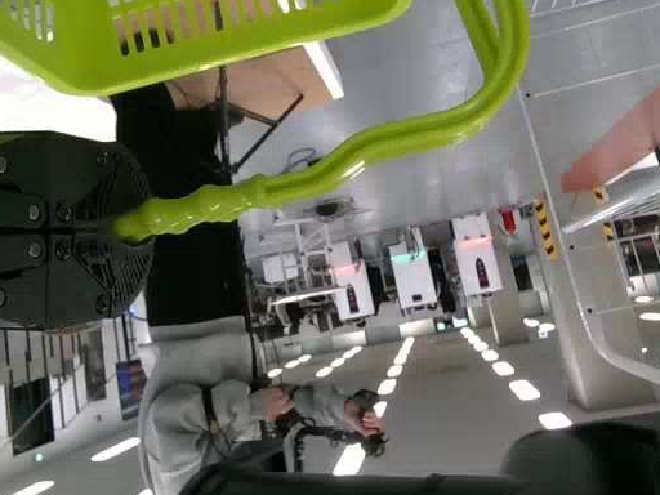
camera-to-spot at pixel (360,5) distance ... 321 mm.
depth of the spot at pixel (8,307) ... 162 mm.
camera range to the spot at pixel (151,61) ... 343 mm.
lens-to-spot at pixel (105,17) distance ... 347 mm.
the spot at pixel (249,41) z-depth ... 330 mm.
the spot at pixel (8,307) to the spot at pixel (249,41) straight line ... 235 mm.
